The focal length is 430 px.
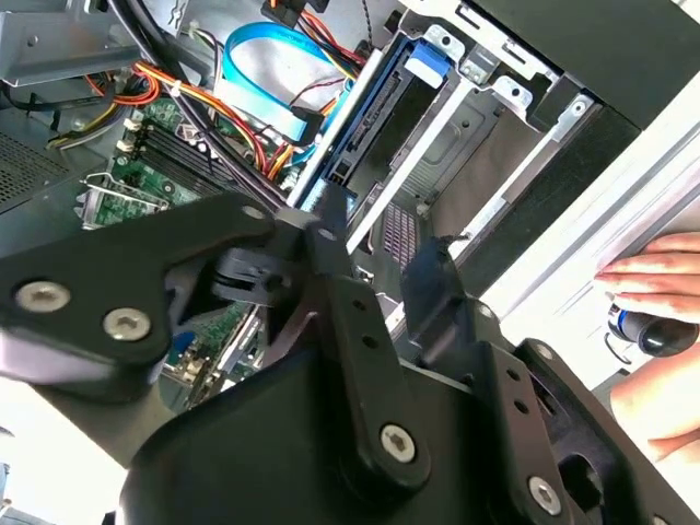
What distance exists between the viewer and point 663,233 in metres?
0.36

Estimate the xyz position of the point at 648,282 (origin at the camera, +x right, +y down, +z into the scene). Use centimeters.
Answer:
(24.5, 1.9, 35.1)

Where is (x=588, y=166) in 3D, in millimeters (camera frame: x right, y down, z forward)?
(98, -38, 175)

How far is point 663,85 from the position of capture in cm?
15.8

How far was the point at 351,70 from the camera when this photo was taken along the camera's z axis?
0.23m

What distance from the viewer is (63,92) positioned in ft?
1.15

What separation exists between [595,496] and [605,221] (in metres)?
0.33

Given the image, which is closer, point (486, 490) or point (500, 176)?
point (486, 490)

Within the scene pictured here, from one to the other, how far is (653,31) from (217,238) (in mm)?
165

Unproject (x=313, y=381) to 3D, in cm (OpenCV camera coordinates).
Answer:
(-0.6, 2.1, 7.6)

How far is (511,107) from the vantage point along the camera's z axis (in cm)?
19.3

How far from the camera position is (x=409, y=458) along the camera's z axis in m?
0.06

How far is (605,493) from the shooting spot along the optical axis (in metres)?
0.08

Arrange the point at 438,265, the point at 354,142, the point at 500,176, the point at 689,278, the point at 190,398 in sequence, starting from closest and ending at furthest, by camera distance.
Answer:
the point at 438,265 < the point at 354,142 < the point at 500,176 < the point at 689,278 < the point at 190,398

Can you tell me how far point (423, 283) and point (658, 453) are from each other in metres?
0.52

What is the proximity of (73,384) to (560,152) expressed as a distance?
0.18 m

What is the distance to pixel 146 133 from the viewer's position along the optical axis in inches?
13.68

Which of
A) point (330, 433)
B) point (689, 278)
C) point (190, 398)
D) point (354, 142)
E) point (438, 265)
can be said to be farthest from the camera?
point (190, 398)

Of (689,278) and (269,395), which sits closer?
(269,395)

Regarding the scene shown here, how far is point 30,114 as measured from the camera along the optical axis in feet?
1.19

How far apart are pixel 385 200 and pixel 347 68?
75mm

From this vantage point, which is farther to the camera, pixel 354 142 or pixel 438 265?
pixel 354 142

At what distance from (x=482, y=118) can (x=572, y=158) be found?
0.17 meters
